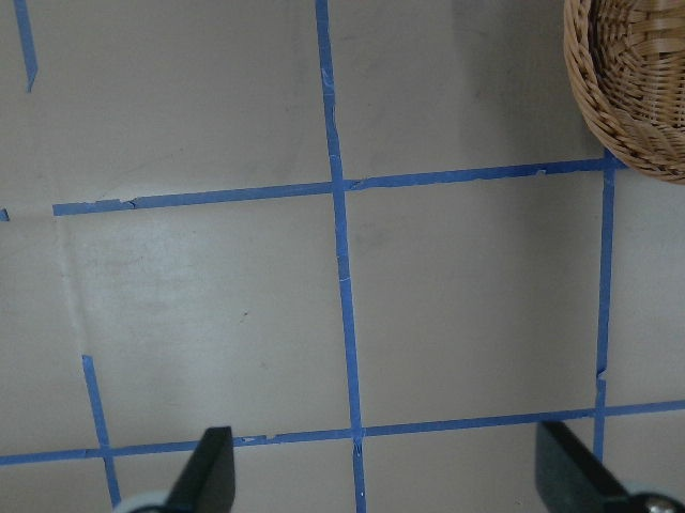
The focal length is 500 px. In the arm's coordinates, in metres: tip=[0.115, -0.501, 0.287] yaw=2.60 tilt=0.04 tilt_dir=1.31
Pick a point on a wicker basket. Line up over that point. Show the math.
Wicker basket: at (624, 45)
Going straight down, the gripper lands at: (355, 272)
Gap right in the picture ~ 0.219 m
Gap up in the picture ~ 0.184 m
Picture right, in the arm's axes = (cos(yaw), sin(yaw)) = (cos(2.60), sin(2.60)) = (-0.857, 0.516)
Picture up, in the arm's axes = (-sin(yaw), cos(yaw)) = (-0.516, -0.857)
Move = gap right * picture right + gap up * picture up = 0.219 * (-0.857, 0.516) + 0.184 * (-0.516, -0.857) = (-0.283, -0.045) m
Goal = tip + move = (0.115, -0.501) + (-0.283, -0.045) = (-0.168, -0.546) m
Distance to move = sqrt((-0.283)**2 + (-0.045)**2) = 0.287 m
Already lined up (within 0.02 m)? 0.287 >= 0.02, so no
